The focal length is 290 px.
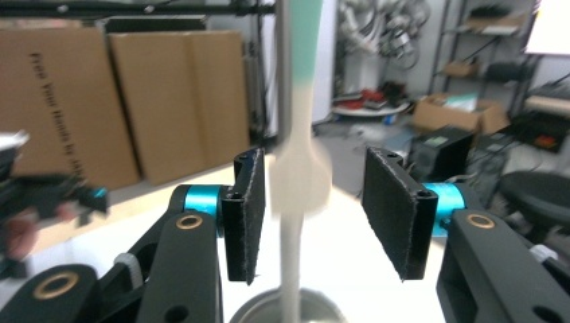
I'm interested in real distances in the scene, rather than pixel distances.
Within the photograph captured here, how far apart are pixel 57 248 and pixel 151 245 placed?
0.514m

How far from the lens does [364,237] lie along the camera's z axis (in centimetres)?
46.1

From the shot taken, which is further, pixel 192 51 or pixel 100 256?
pixel 192 51

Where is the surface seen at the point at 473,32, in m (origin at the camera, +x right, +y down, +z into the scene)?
(1.650, -1.117, 2.526)

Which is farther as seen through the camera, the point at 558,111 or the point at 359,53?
the point at 359,53

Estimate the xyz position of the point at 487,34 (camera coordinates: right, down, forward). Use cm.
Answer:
(171.5, -107.3, 245.1)

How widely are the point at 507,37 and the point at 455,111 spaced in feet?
2.739

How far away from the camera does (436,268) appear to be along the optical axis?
0.400 m

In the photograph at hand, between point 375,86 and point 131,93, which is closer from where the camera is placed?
point 131,93

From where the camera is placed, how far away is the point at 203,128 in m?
1.934

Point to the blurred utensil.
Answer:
(300, 167)

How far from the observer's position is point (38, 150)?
144.8 cm

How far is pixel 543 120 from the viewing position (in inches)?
88.32

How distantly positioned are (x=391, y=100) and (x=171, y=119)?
2.195 metres

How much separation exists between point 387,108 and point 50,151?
2.669m

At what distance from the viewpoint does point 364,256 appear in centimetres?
42.3

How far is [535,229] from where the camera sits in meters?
0.926

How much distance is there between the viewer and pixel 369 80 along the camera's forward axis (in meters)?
3.005
